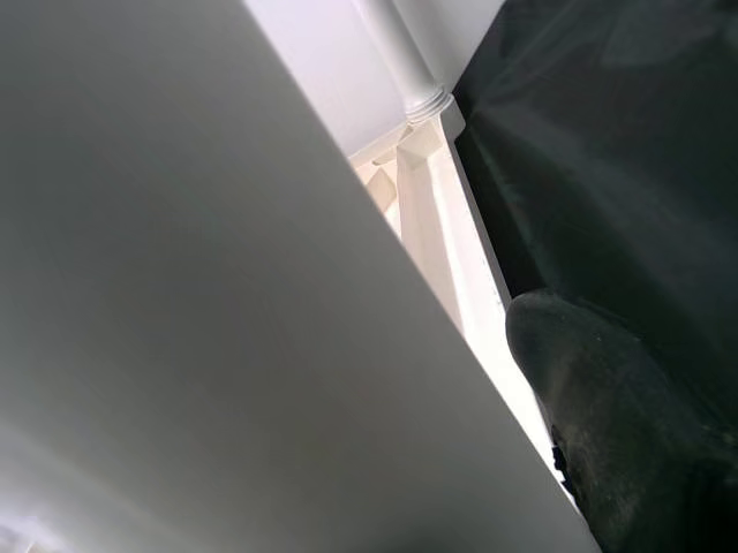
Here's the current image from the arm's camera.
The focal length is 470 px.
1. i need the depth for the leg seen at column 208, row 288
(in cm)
roughly 5.4 cm
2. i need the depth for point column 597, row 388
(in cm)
roughly 6.9 cm
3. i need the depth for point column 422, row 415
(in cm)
roughly 6.3 cm
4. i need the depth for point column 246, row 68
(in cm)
roughly 5.8 cm
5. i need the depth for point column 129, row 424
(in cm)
roughly 5.5 cm
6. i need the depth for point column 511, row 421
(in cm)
roughly 6.9 cm
